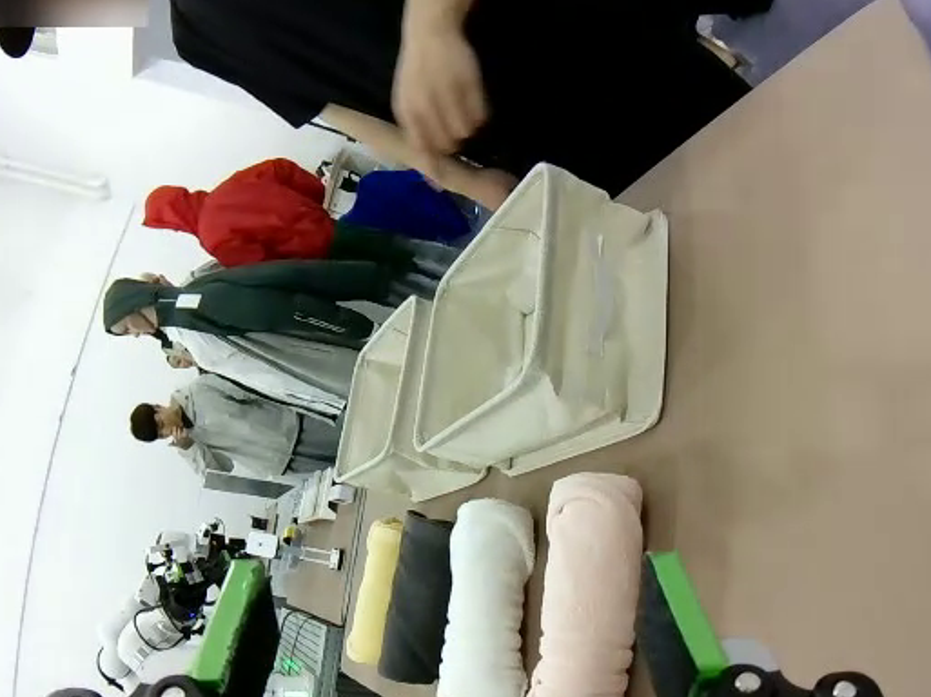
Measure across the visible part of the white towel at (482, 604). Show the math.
Real size ~ 7.3 cm
Opposite edges: (448, 602), (522, 608)
Apparent size = sqrt((522 - 448)**2 + (608 - 602)**2) = 74 px
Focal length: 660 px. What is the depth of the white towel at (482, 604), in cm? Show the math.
Distance from the camera = focal length * real size / apparent size = 660 * 7.3 / 74 = 65.1 cm
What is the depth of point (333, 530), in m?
2.141
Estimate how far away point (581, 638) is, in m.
0.468
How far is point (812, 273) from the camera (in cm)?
41.4
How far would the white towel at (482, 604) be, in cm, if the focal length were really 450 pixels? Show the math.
Distance from the camera = focal length * real size / apparent size = 450 * 7.3 / 74 = 44.4 cm
